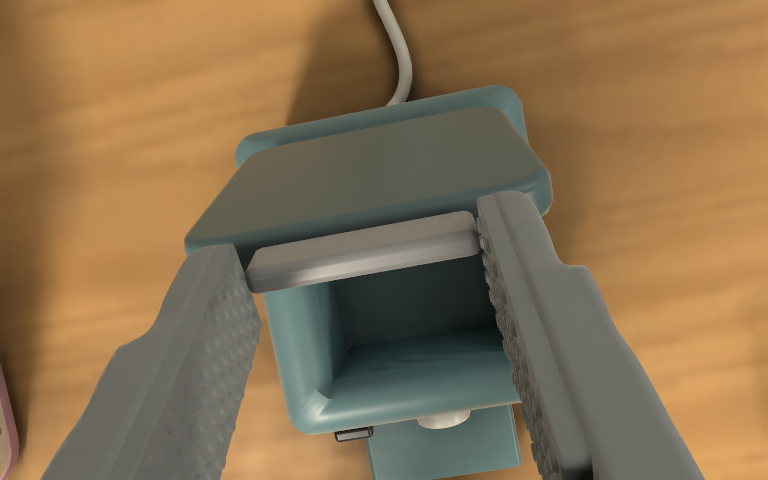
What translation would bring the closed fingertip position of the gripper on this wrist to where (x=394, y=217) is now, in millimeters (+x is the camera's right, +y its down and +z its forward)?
(7, -6, -2)

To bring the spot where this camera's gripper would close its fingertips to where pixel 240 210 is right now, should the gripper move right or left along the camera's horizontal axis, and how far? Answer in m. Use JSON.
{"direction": "left", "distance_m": 0.032}

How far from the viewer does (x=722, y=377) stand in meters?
0.30

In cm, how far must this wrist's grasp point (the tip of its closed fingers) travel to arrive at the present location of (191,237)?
4.2

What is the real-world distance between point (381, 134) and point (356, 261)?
0.09 metres

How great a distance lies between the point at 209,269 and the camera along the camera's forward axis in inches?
4.95

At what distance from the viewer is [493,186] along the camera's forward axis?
143 mm

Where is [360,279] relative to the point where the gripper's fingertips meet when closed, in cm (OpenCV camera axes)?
(-0.6, 1.7, 14.8)

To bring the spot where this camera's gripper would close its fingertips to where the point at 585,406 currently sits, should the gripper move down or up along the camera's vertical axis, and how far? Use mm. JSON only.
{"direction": "down", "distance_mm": 18}

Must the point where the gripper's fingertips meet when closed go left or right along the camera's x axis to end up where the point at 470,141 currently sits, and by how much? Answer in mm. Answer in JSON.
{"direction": "right", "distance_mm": 29}

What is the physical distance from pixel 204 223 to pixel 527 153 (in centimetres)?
8.2

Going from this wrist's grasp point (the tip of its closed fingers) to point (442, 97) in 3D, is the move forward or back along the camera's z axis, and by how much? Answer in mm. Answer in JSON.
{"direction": "forward", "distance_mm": 91}

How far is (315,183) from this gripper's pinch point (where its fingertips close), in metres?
0.04

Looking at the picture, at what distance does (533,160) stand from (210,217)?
3.21 inches

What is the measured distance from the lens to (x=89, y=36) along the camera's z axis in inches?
12.23

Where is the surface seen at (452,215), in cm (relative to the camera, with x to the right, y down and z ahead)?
(1.5, -0.5, 14.0)

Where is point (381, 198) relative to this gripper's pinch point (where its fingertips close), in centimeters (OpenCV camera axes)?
(0.4, -1.0, 0.4)

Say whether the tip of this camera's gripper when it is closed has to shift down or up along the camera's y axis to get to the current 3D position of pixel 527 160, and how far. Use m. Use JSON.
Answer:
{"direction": "up", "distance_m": 0.020}

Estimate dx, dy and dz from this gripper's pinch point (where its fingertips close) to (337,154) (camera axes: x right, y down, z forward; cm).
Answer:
(-1.0, -2.7, 5.2)

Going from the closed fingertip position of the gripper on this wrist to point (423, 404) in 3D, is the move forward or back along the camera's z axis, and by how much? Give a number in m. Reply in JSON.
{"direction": "forward", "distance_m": 0.098}
